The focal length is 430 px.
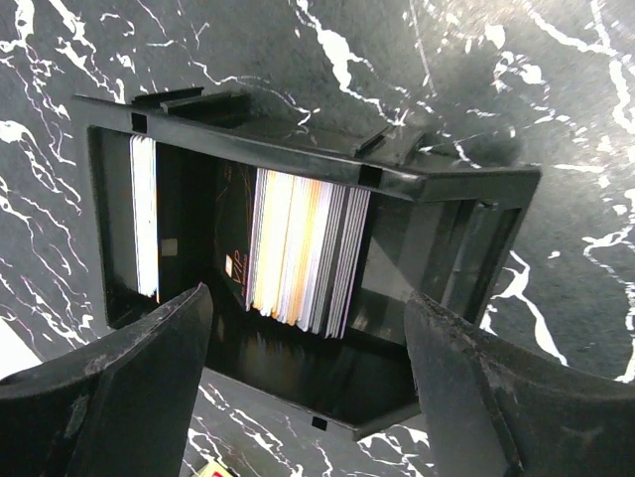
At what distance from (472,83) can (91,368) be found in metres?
0.179

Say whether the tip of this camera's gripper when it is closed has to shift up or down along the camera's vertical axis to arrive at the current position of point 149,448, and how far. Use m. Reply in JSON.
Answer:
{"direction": "down", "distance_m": 0.027}

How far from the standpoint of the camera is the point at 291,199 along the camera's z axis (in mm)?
191

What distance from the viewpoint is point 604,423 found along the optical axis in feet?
0.158

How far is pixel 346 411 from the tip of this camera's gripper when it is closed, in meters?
0.071

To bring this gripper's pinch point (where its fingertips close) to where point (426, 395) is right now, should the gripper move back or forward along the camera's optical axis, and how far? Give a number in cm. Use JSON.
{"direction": "back", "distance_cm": 2.9}

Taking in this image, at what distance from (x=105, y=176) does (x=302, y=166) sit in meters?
0.099

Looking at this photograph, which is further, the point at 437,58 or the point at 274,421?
the point at 274,421

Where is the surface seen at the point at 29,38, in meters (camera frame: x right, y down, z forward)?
(-0.175, -0.122, 0.257)

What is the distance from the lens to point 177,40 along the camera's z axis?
225mm

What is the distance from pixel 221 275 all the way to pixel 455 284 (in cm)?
13.4

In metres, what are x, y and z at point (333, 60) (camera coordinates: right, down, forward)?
(0.008, -0.084, 0.202)

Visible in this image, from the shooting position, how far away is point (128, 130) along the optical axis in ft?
0.539

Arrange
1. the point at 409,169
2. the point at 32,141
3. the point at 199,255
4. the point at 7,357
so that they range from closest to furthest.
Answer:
1. the point at 409,169
2. the point at 199,255
3. the point at 32,141
4. the point at 7,357

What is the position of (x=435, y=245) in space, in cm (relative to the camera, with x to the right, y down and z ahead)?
(6.0, 0.4, 21.9)

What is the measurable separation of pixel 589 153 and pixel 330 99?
11.6cm

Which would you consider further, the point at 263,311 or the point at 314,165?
the point at 263,311

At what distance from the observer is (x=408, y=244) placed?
22.4 cm

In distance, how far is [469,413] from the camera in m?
0.088

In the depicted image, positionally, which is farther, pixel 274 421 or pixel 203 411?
pixel 203 411

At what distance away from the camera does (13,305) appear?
37.2 cm

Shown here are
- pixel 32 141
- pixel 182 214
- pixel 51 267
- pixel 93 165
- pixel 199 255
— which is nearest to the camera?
pixel 93 165

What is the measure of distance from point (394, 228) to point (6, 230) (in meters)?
0.308

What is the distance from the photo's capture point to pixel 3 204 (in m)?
0.324

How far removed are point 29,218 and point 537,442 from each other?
36.3cm

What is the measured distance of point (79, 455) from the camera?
0.066 meters

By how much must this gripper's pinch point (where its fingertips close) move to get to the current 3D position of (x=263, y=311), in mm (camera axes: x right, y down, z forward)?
(-24, 19, 76)
